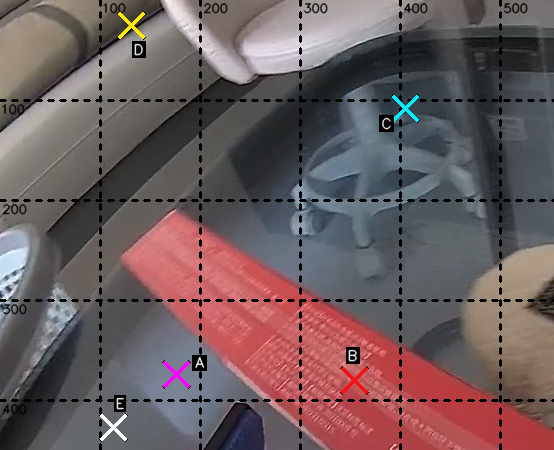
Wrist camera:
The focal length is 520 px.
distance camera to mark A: 25.6 centimeters.
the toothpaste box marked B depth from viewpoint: 12.4 centimeters.
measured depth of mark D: 131.1 centimeters.
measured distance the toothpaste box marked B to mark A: 15.4 centimeters.
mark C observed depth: 38.5 centimeters.
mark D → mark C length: 115.0 centimeters.
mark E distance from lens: 24.7 centimeters.
